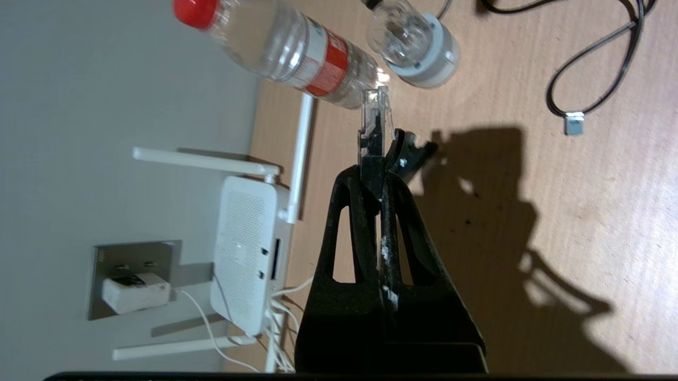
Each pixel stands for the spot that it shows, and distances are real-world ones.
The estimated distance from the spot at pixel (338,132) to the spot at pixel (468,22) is 18 centimeters.
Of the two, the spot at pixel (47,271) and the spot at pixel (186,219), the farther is the spot at pixel (186,219).
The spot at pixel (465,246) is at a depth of 33 centimeters.
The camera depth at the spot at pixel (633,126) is 25 centimeters.
